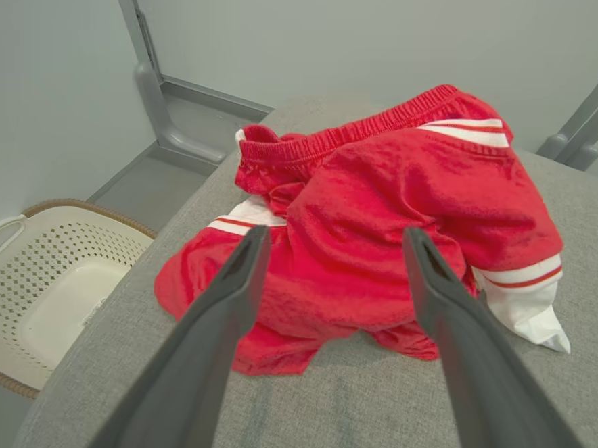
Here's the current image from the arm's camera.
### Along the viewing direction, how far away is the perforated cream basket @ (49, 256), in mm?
Around 608 mm

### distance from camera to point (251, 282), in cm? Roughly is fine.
Around 9 cm

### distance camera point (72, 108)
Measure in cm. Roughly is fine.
Around 54 cm

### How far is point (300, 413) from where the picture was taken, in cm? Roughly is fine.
Around 21 cm

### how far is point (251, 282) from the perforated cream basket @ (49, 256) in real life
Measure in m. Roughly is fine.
Around 0.68 m

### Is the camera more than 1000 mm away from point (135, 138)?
No

